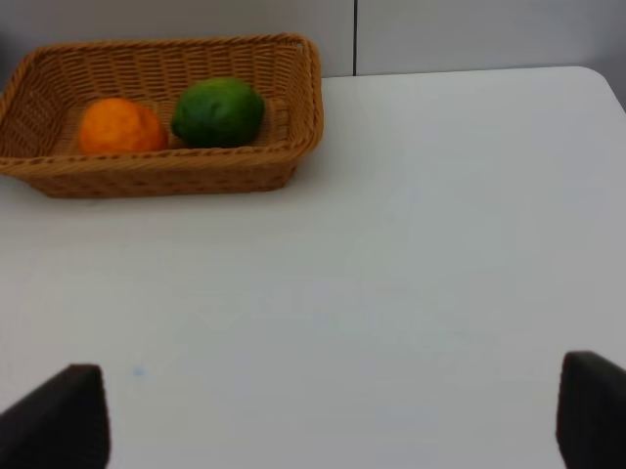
**Question:** How far must I translate sideways so my jaws align with the tan basket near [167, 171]?
**Answer:** Left: 116 millimetres

**Question:** Would the hand remain short of the tan basket following a 300 millimetres forward move along its axis? (Y/N)
**Answer:** Y

